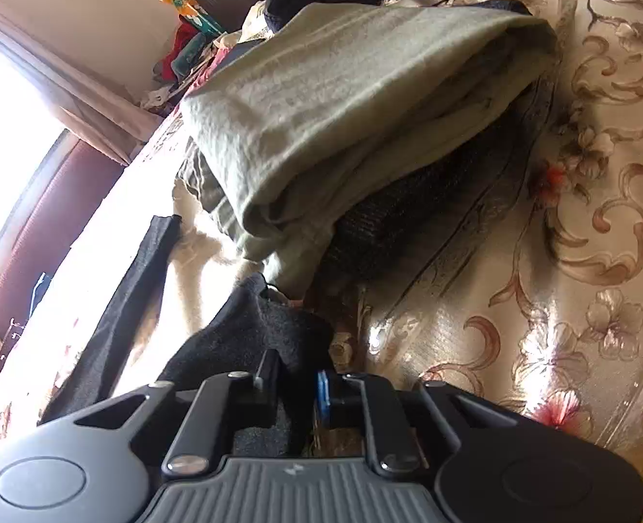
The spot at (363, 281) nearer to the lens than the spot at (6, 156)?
yes
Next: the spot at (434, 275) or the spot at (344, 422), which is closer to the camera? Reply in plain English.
Should be the spot at (344, 422).
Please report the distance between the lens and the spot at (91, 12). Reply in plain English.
About 137.3 centimetres from the camera.
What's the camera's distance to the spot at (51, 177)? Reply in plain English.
Around 167.4 centimetres.
